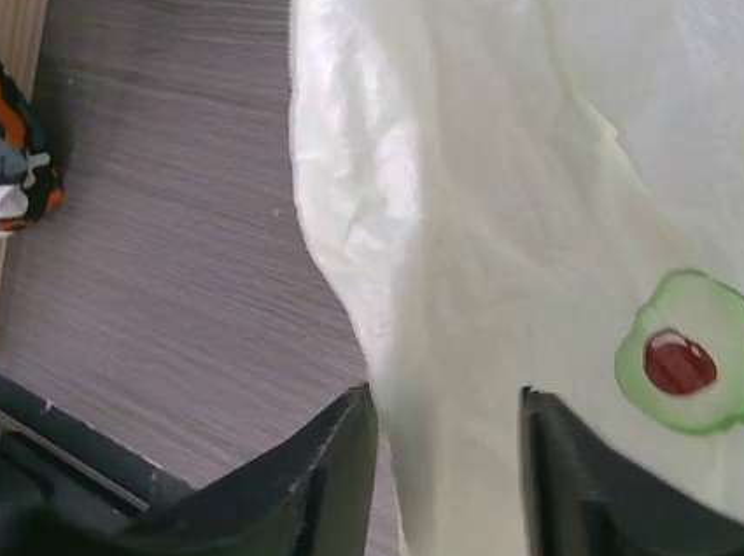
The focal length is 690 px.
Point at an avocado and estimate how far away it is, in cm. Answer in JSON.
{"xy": [692, 371], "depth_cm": 29.3}
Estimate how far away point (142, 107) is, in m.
0.427
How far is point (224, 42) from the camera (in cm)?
39.6
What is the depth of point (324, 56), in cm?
16.3
